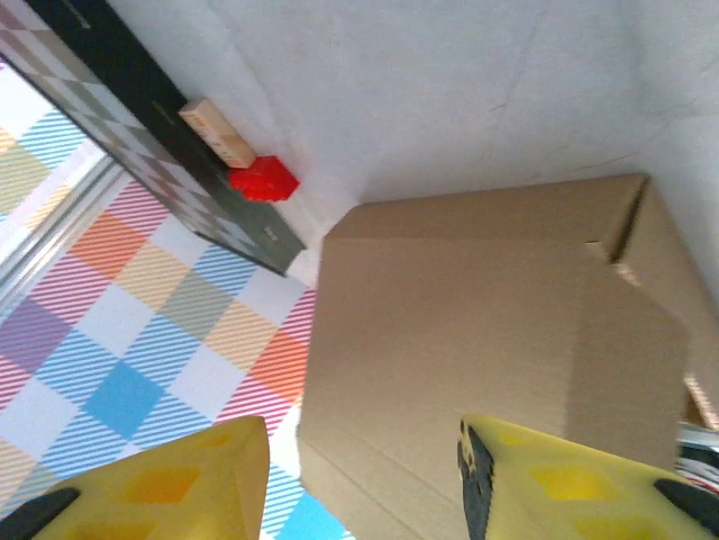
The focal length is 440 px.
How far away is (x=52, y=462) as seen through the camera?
2.076 feet

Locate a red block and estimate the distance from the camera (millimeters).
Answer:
[264,178], 342 millimeters

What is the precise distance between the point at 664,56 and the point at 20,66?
46.9 centimetres

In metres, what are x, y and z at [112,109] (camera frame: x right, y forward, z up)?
(-0.182, 0.329, 0.122)

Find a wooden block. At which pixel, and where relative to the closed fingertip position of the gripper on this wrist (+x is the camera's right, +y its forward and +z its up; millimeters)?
(219, 132), offset (-104, 241, 141)

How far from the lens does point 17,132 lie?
1.776ft

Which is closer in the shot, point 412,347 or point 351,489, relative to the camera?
point 412,347

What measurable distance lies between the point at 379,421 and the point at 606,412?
0.108 m

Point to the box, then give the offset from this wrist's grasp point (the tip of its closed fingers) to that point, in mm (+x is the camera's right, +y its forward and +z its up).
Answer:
(483, 338), offset (52, 89, 8)

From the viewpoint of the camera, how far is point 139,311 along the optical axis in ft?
2.288

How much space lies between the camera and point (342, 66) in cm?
20.8

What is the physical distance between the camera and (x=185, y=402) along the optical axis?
26.69 inches

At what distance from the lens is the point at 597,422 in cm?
15.8

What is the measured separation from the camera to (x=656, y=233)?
0.539 feet

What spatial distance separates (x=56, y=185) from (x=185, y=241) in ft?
0.654

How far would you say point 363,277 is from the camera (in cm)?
26.1

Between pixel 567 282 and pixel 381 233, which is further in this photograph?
pixel 381 233

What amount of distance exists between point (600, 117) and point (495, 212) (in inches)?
2.39

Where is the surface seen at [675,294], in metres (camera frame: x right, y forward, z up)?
(0.131, 0.178, -0.009)
